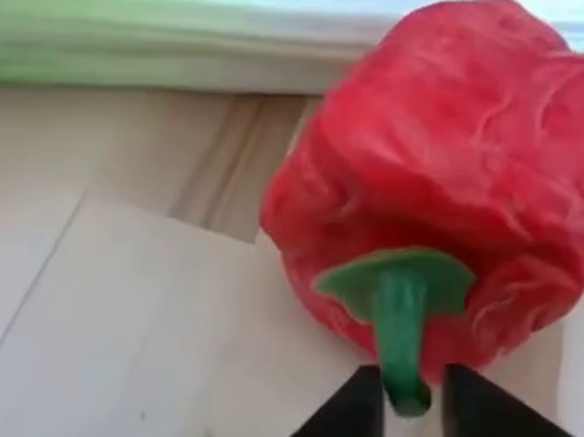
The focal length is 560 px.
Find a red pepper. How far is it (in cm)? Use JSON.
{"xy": [470, 168], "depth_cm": 8.9}
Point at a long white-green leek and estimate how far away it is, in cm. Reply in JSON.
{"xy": [202, 34], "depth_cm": 13.2}
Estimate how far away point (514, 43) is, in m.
0.102
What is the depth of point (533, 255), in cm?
9.1
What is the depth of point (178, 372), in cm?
12.7
